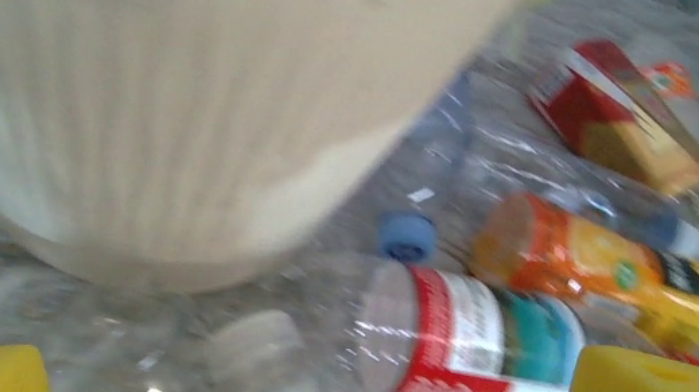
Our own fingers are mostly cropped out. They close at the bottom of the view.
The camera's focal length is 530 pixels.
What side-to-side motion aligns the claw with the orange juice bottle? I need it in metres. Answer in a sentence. Compared with the fingertips, the orange juice bottle sits off to the side by 0.121 m to the right.
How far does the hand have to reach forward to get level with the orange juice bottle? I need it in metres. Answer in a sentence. The orange juice bottle lies ahead of the gripper tips, along the gripper axis, by 0.172 m.
